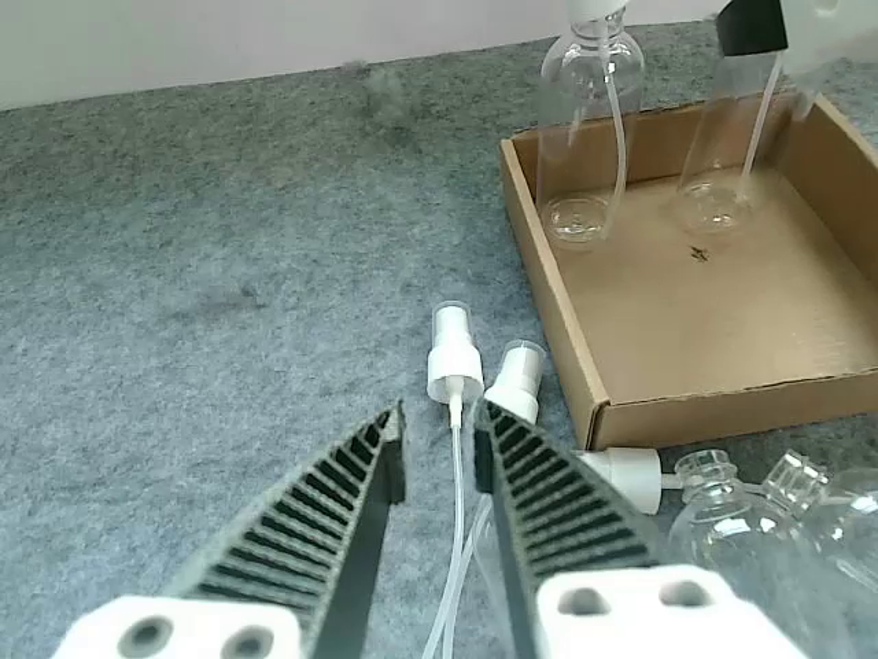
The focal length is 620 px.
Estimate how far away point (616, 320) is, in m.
0.27
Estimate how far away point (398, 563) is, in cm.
22.0
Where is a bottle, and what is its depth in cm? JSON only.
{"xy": [593, 67], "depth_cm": 23.9}
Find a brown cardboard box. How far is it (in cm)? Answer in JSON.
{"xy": [681, 349], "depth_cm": 26.0}
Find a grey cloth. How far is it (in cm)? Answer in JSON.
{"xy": [229, 257], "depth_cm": 31.9}
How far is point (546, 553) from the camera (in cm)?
8.9
